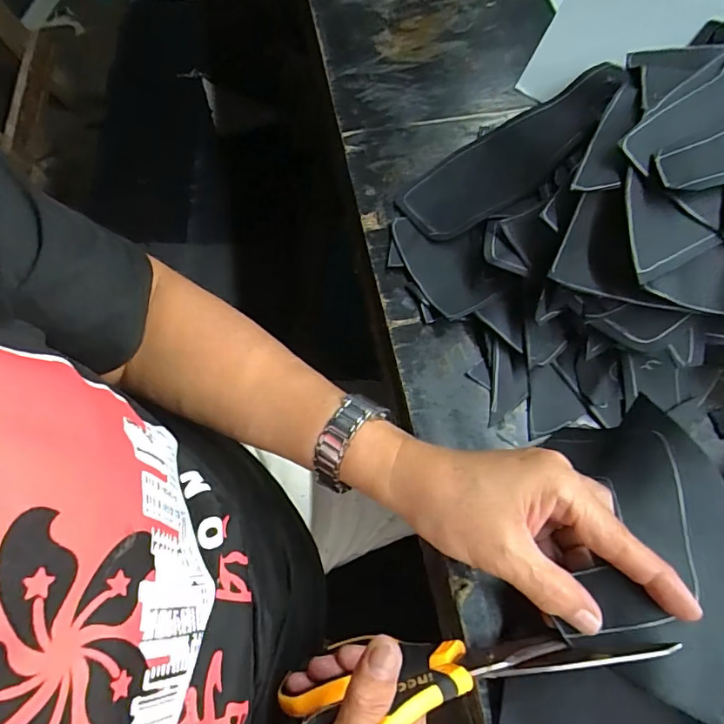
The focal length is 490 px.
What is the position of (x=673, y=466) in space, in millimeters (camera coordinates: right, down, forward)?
(157, 53, 249)

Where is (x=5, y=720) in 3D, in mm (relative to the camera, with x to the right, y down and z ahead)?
(-102, 102, 141)

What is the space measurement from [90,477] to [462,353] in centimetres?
23.5

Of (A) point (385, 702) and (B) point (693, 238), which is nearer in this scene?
(A) point (385, 702)

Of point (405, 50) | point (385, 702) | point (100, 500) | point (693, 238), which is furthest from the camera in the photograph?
point (405, 50)

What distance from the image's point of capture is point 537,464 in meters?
0.24

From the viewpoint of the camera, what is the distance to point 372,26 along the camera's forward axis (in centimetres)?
44.7

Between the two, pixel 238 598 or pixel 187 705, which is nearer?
pixel 187 705

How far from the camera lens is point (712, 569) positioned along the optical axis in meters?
0.23

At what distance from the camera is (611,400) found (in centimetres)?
32.0

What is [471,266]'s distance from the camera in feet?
1.13

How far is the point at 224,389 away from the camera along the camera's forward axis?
28.5 cm

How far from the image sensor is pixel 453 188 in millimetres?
372

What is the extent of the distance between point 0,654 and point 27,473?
51 mm

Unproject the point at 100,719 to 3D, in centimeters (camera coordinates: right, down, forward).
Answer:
(-8.5, 11.6, 16.0)

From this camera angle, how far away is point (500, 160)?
368 millimetres

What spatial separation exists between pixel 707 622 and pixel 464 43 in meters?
0.46

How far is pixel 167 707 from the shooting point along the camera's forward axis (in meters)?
0.18

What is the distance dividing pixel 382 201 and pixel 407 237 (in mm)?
41

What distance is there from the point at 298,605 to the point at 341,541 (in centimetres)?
12.8

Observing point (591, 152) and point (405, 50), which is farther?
point (405, 50)

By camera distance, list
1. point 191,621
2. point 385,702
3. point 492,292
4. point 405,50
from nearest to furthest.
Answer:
1. point 191,621
2. point 385,702
3. point 492,292
4. point 405,50

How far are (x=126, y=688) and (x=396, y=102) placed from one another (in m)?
0.43
